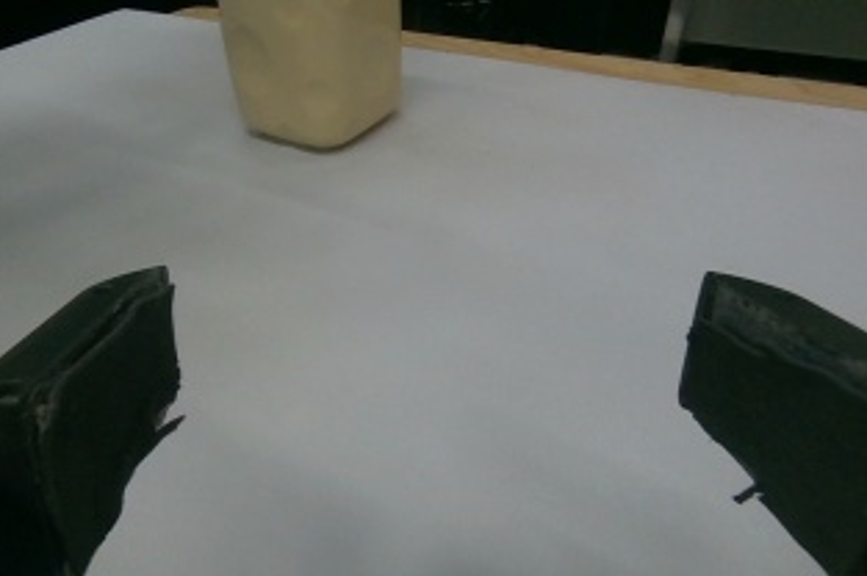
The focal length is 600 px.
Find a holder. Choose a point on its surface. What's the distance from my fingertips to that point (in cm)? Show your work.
Where the fingertips would meet: pixel (415, 303), depth ≈ 11.2 cm
Holder: pixel (311, 31), depth ≈ 30.0 cm
Forward = object depth - fingertip depth = 30.0 - 11.2 = 18.8 cm
Right of the fingertips ≈ -3.7 cm
Down from the fingertips ≈ -12.5 cm
Distance = √(forward² + right² + down²) = √(18.8² + (-3.7)² + (-12.5)²) = 22.9 cm
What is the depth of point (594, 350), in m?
0.21
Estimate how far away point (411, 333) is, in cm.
22.5
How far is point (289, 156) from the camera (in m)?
0.35
